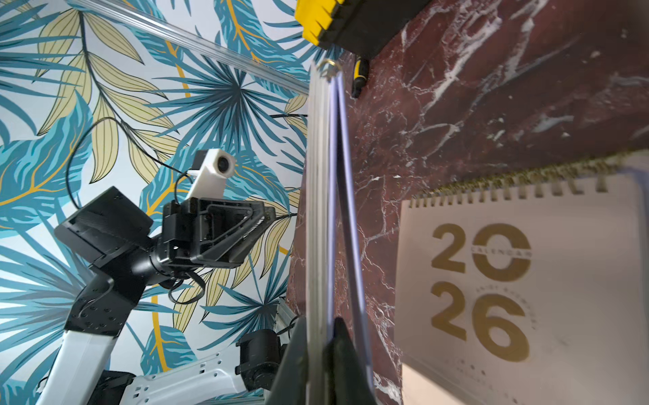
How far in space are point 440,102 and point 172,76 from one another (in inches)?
31.00

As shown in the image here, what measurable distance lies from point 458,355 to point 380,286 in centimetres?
18.3

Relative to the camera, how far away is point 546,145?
7.72 inches

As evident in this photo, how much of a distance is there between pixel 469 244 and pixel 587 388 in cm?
8.4

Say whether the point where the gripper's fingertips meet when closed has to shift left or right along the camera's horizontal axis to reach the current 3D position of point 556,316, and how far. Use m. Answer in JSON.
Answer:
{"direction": "right", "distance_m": 0.131}

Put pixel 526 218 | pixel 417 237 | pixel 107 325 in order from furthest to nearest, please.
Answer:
pixel 107 325
pixel 417 237
pixel 526 218

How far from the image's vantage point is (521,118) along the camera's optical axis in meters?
0.217

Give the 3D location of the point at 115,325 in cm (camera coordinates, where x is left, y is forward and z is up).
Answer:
(25.8, 28.9, -14.9)

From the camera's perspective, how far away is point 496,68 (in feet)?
0.809

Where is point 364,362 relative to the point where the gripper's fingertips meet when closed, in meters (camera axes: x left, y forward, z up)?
(-0.020, 0.006, -0.017)

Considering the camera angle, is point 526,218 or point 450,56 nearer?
point 526,218

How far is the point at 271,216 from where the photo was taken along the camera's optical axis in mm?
261

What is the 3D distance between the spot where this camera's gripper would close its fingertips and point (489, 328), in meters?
0.131

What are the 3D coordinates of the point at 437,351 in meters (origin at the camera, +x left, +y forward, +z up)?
(-0.095, 0.183, -0.114)

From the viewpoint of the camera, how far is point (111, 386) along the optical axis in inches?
14.59

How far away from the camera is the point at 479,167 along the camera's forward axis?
0.245 metres

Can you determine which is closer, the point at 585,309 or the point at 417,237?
the point at 585,309

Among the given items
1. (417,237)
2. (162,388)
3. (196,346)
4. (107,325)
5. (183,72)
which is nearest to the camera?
(417,237)

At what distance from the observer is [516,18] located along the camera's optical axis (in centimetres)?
23.8

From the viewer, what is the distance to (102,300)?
27.1 centimetres

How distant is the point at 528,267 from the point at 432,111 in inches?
9.34

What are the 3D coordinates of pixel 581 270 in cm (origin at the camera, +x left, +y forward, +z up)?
(-13.9, 12.0, -3.5)

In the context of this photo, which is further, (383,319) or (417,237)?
(383,319)

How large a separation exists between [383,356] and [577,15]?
39.6 cm

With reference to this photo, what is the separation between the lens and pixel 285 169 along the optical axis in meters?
0.841

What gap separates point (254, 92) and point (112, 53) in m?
0.404

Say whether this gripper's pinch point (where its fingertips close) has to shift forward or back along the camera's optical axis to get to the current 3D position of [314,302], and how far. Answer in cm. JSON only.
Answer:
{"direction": "back", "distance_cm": 2.0}
